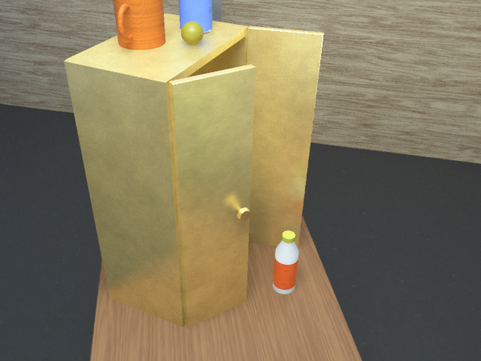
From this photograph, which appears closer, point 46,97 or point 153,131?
point 153,131

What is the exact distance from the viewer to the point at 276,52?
1038 mm

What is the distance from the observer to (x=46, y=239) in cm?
275.8

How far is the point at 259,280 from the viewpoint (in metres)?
1.239

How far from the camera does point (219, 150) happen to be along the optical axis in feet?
2.925

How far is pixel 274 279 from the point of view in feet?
3.928

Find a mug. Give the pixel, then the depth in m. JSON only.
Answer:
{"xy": [140, 23], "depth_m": 0.870}

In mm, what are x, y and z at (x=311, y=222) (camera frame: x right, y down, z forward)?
(430, 257, 2929)

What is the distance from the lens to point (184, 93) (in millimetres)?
792

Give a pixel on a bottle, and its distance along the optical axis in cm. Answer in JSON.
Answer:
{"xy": [285, 264], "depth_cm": 114.6}

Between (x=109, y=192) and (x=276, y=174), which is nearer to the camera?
(x=109, y=192)

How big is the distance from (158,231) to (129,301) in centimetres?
27.7

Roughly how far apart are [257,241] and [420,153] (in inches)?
102.87

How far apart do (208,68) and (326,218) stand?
2.019 meters

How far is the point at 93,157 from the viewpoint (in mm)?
940

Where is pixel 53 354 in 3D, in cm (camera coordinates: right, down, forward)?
(-82.5, 76.9, 213.9)

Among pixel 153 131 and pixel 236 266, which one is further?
pixel 236 266

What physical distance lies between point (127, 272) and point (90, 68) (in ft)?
1.576

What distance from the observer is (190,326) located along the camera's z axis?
111.2 cm
